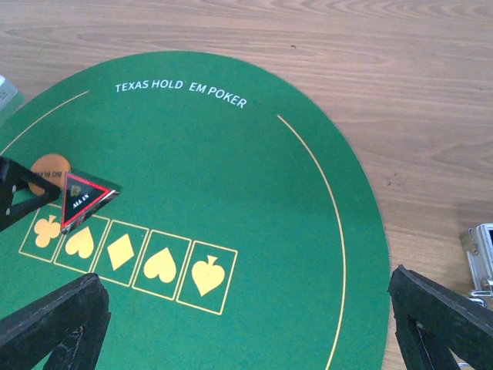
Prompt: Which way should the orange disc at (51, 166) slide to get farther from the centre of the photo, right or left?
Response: left

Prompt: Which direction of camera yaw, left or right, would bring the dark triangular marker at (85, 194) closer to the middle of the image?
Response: left

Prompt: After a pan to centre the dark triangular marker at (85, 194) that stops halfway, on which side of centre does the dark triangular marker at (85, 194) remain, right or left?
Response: left

